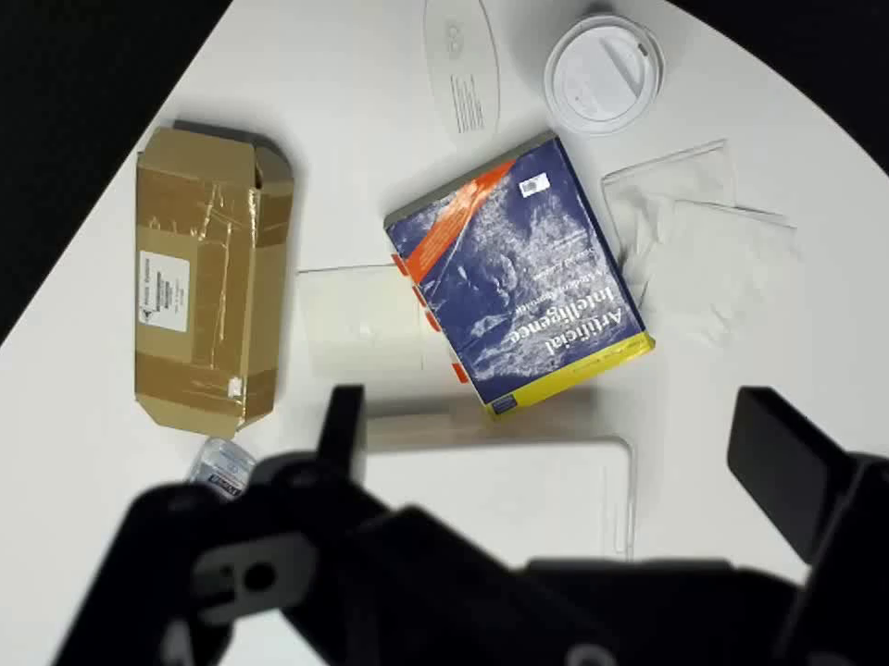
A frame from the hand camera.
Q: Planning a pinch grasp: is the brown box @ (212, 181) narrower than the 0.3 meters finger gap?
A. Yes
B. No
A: A
